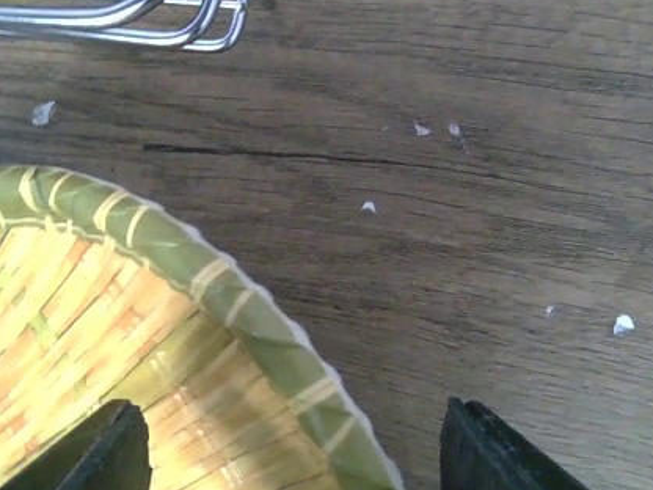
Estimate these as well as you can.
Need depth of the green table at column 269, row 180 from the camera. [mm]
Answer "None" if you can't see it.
None
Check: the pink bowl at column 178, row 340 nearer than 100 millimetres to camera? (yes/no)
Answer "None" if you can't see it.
None
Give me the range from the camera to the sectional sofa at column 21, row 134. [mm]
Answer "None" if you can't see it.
None
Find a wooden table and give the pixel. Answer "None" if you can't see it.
column 570, row 154
